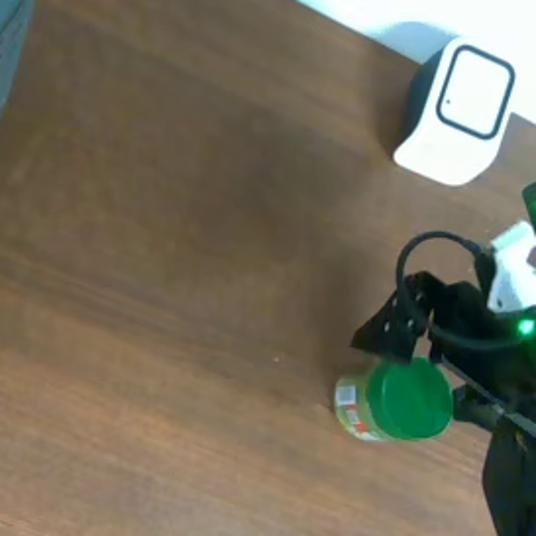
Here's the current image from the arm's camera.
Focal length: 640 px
Does the green lid measure less than 1 inch from side to side? Write 1 for yes and 0 for no.
Answer: 0
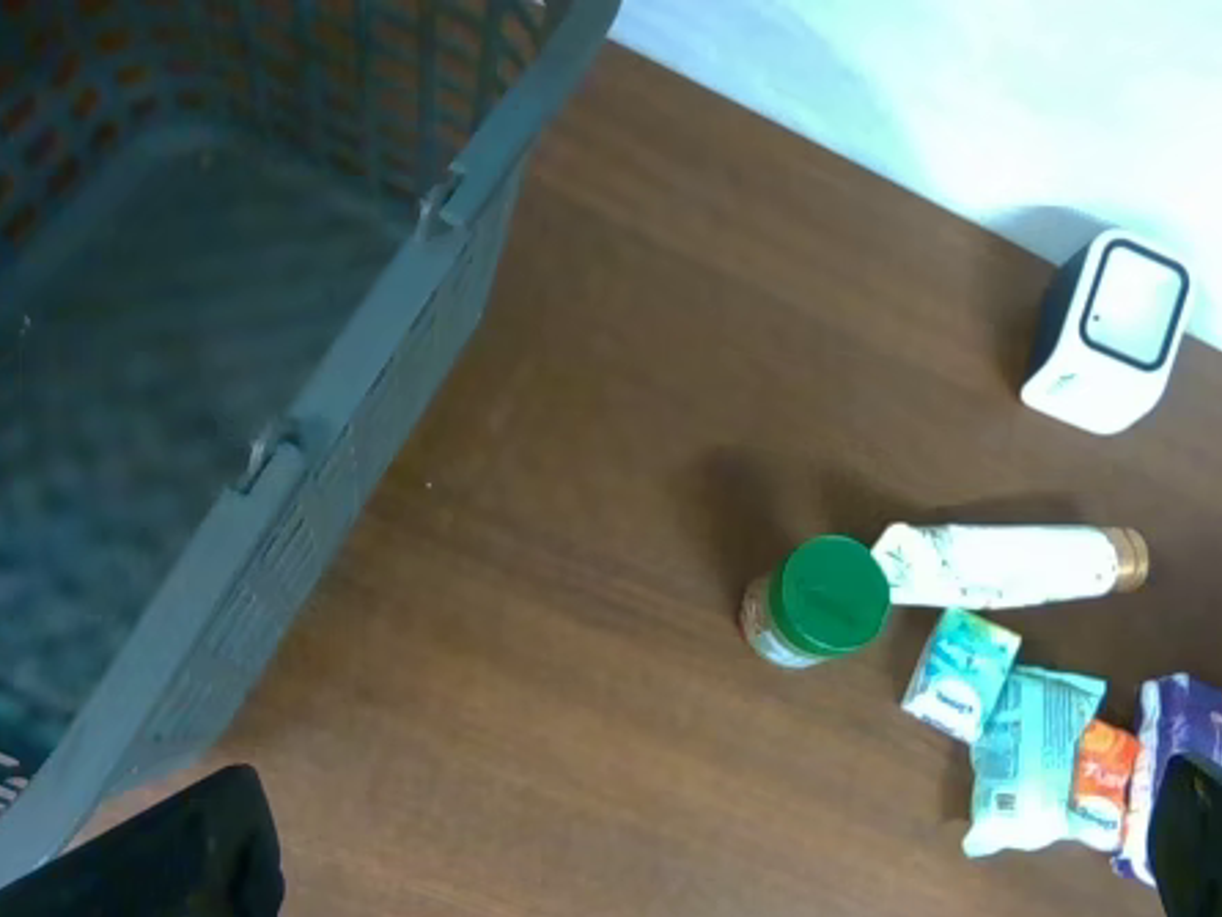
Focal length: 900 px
Does the green packet at pixel (x=970, y=649) measure less than 1 inch from side to side? Write 1 for yes and 0 for no.
Answer: 0
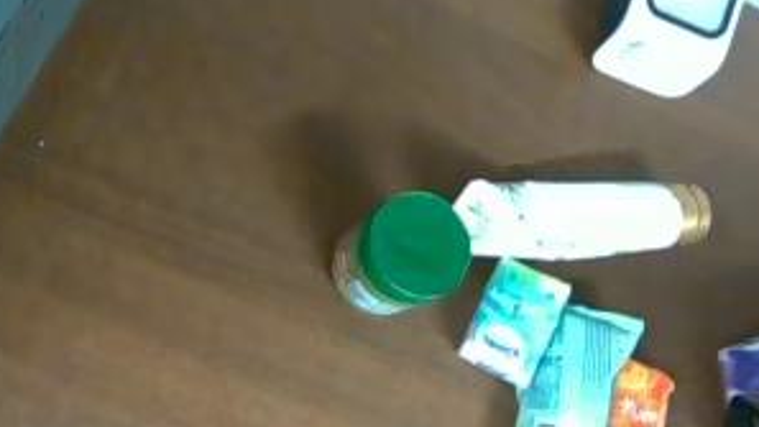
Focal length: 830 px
Does the jar at pixel (x=402, y=251) measure less than 1 inch from side to side? Write 1 for yes and 0 for no.
Answer: 0
